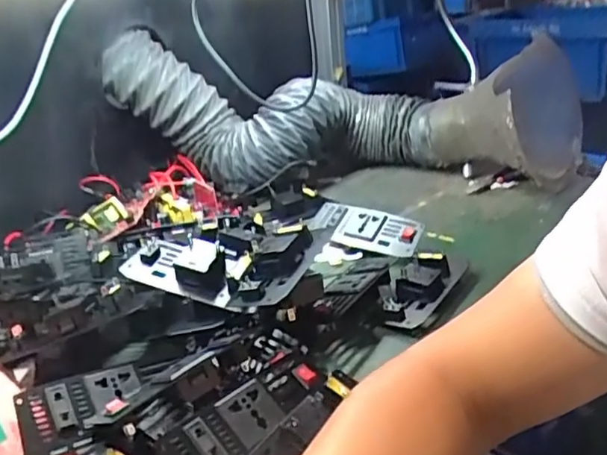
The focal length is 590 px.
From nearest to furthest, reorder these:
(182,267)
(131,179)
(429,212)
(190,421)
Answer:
(190,421)
(182,267)
(429,212)
(131,179)

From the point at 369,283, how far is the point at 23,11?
1.382 ft

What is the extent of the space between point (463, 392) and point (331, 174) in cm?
63.7

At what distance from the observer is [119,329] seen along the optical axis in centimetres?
52.0

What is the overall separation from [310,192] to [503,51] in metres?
1.680

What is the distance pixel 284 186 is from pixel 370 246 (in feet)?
0.602

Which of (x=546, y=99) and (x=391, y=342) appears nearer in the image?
(x=391, y=342)

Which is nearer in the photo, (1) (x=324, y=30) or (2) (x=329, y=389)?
(2) (x=329, y=389)

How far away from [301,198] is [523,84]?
0.328 meters

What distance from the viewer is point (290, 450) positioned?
1.327 ft

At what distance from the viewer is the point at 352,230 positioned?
702 millimetres

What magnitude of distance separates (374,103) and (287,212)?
0.252 meters

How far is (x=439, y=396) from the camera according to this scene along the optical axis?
336 mm

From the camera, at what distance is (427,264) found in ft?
2.015

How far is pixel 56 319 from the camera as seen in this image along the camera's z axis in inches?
19.87

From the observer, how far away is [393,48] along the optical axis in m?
2.641

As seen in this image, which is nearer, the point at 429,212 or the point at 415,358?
the point at 415,358

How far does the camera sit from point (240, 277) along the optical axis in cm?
52.1

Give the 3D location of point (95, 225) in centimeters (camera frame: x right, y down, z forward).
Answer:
(-26.4, -0.2, 75.1)

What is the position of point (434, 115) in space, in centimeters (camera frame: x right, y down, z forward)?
(19.4, -16.7, 88.1)

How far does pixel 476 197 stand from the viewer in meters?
0.813

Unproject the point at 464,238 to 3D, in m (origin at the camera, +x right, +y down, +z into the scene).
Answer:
(0.192, 0.013, 0.709)

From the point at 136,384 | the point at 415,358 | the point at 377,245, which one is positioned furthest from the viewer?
the point at 377,245
